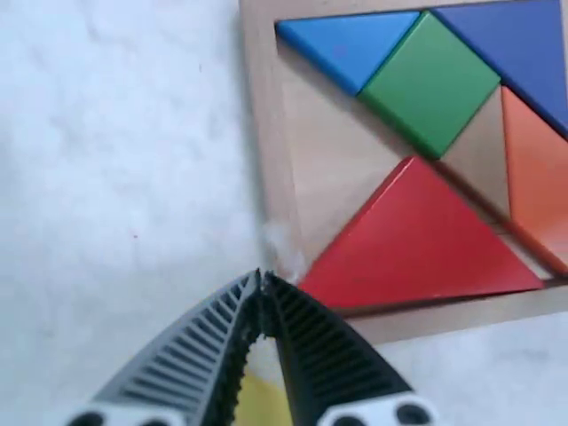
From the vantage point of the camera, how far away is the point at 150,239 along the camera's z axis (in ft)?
0.452

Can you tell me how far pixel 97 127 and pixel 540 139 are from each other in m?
0.152

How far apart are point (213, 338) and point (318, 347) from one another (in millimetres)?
25

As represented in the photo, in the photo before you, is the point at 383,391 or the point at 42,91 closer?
the point at 383,391

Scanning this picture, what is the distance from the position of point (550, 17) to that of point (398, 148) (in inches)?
2.77

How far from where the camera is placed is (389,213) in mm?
136

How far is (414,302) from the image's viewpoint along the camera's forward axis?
144 millimetres

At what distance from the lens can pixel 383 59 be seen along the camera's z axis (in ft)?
0.443

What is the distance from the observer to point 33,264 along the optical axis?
0.134m

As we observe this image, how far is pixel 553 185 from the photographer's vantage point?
142 mm

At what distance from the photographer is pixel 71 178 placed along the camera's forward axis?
0.441 ft

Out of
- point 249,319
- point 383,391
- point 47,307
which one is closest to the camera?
point 383,391

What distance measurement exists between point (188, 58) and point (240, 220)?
0.190ft

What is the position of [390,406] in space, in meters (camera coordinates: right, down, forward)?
(0.021, 0.037, 0.078)

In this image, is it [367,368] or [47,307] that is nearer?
[367,368]

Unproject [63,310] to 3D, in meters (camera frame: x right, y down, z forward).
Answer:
(-0.074, 0.032, 0.135)

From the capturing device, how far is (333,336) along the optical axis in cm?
10.0

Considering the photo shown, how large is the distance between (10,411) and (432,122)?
0.173m

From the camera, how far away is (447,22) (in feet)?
0.447

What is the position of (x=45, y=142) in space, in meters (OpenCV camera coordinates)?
(-0.079, -0.024, 0.133)

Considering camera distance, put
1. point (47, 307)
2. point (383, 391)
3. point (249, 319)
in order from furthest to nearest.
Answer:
point (47, 307)
point (249, 319)
point (383, 391)

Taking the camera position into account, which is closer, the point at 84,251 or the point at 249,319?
the point at 249,319
